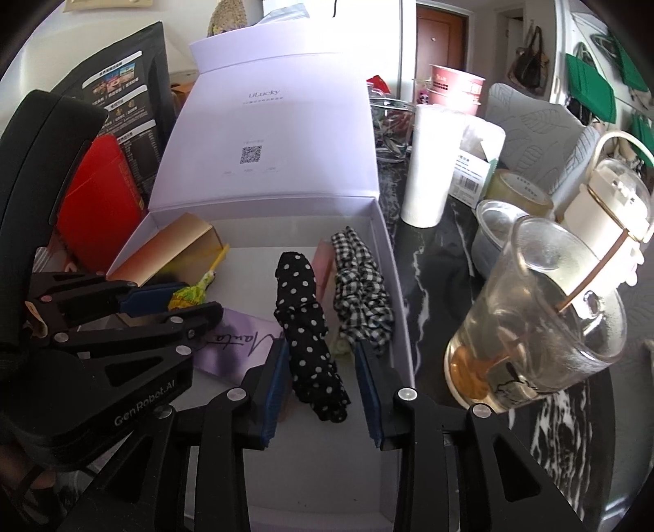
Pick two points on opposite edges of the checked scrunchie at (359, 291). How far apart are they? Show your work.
True span ≈ 3.0 cm
Endpoints: (334, 297), (384, 286)
Span in the image = √((384 − 334)² + (297 − 286)²) = 51 px
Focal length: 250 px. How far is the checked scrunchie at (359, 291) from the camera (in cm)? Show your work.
Depth = focal length × true span / span in the image = 250 × 3.0 / 51 = 14.7 cm
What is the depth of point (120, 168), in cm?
16.3
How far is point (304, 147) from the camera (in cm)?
20.0
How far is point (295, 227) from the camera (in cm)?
21.9
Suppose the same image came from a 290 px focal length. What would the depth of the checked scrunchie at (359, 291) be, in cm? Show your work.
Depth = focal length × true span / span in the image = 290 × 3.0 / 51 = 17.1 cm
